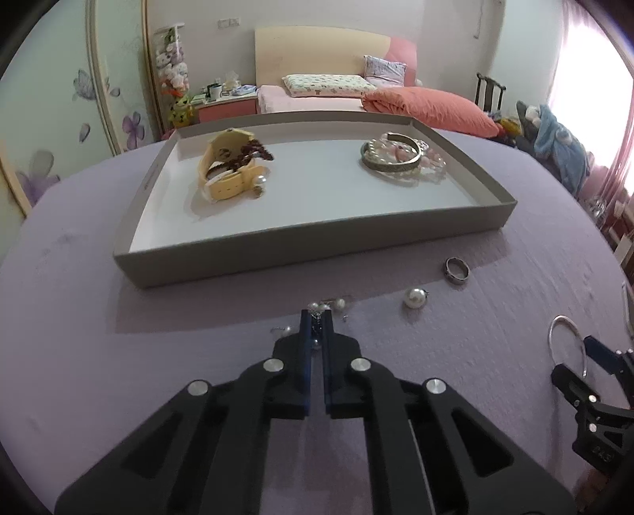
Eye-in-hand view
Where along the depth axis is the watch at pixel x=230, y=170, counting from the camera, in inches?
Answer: 7.1 in
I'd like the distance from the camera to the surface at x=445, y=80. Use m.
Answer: 1.838 m
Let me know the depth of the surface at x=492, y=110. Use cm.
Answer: 165.7 cm
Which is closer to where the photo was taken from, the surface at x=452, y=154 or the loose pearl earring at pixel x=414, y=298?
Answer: The loose pearl earring at pixel x=414, y=298
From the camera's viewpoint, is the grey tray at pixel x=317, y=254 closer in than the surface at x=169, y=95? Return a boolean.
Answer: True
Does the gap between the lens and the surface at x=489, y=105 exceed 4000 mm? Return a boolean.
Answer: False
